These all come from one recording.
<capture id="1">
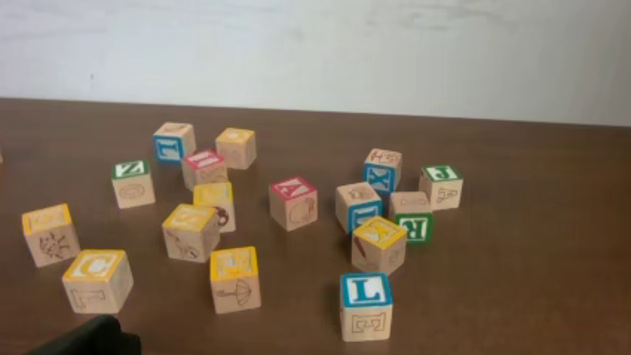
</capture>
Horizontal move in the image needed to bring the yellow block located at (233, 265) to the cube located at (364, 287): right.
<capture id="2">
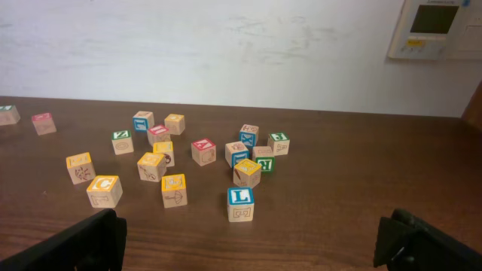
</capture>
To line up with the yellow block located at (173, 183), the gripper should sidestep left.
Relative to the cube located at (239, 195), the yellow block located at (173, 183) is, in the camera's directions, 8.8 cm to the left, 1.2 cm up and 1.5 cm forward.
